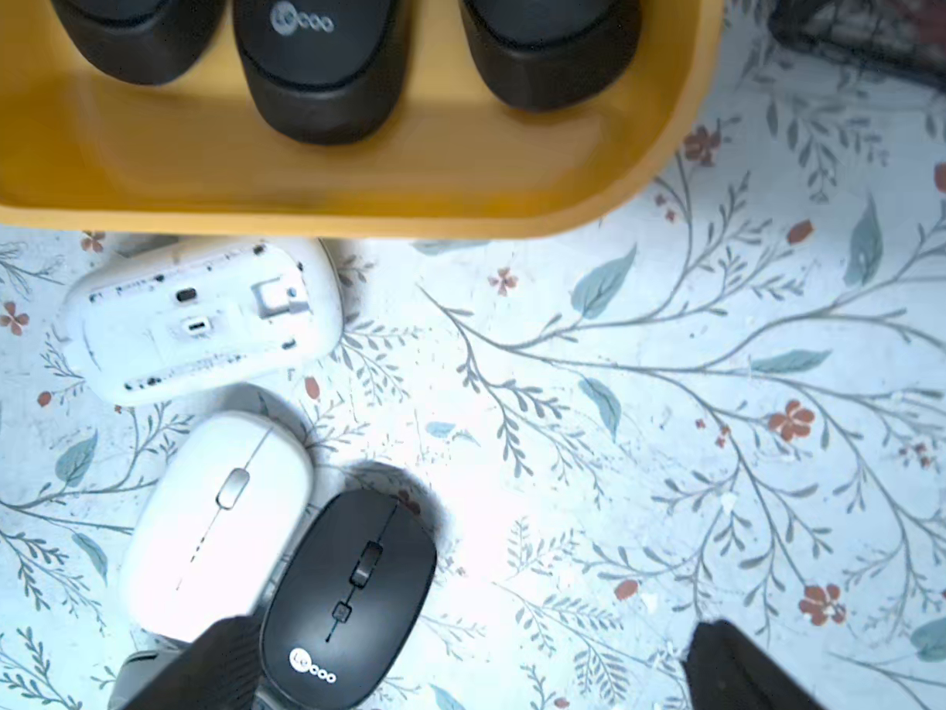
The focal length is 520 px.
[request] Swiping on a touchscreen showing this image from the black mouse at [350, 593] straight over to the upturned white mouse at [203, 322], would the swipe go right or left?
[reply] Left
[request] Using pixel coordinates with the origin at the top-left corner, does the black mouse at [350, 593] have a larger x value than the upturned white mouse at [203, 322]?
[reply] Yes
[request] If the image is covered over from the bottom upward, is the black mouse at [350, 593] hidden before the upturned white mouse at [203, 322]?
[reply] Yes
